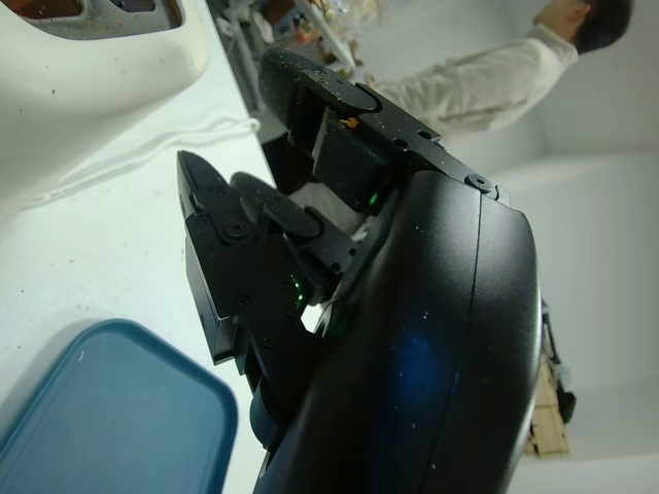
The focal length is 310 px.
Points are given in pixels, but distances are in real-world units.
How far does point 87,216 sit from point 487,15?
4.515 m

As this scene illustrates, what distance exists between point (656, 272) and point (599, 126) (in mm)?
1598

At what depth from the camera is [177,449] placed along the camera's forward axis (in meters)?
0.245

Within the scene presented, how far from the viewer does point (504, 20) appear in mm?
3344

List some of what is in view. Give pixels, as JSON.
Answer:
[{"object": "person", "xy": [484, 87]}]

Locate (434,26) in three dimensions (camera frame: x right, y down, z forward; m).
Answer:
(1.356, -2.521, 3.590)

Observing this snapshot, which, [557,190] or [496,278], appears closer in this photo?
[496,278]

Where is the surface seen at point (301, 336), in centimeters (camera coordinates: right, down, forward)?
(-0.4, 2.2, 7.1)

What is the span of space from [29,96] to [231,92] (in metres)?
0.481

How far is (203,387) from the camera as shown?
284 millimetres

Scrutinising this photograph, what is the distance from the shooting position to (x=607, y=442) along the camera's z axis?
3067mm

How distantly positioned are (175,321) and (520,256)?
286mm

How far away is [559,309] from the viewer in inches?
133.60

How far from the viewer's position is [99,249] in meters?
0.244

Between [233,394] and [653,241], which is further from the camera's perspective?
[653,241]

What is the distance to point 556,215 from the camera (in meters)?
3.258

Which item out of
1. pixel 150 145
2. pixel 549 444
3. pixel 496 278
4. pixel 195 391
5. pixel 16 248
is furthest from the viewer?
pixel 549 444

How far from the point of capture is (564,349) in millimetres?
3446
